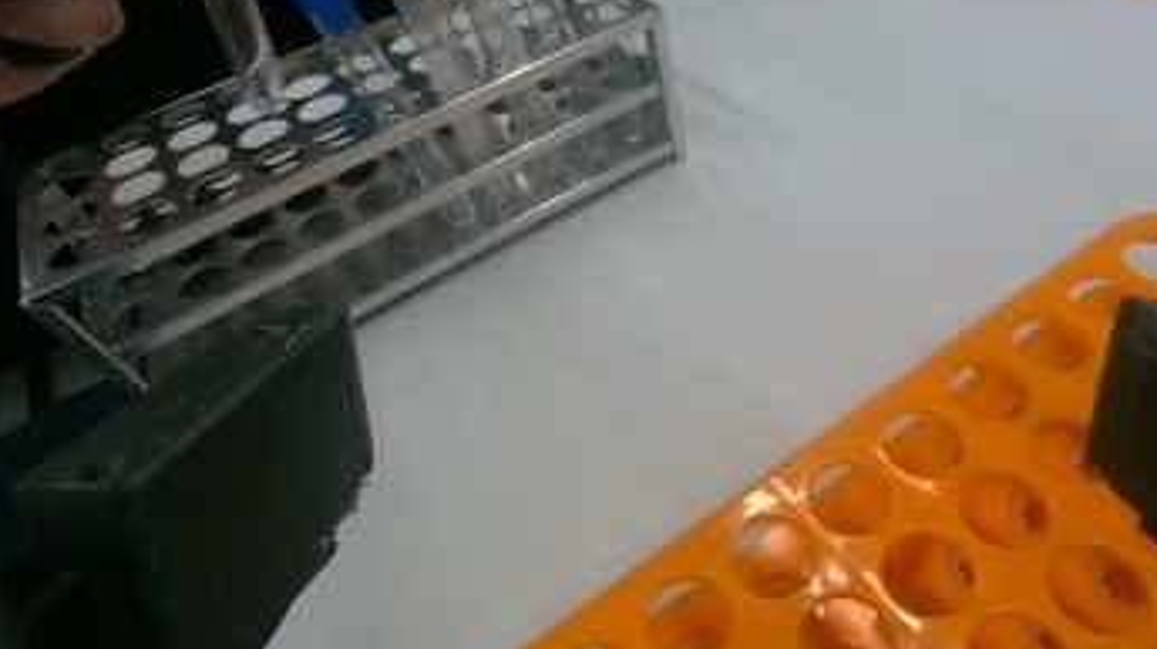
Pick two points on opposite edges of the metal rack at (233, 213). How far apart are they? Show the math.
Physical size ≈ 24.2 cm
Edges: (29, 304), (662, 51)
Apparent size = sqrt((662 - 29)^2 + (304 - 51)^2) = 682 px
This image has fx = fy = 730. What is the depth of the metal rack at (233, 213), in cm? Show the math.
Depth = focal length * physical size / apparent size = 730 * 24.2 / 682 = 25.9 cm
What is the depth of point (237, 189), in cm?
25.5
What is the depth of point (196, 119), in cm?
29.1
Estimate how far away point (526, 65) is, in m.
0.280
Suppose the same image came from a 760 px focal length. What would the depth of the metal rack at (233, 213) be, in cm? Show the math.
Depth = focal length * physical size / apparent size = 760 * 24.2 / 682 = 27.0 cm
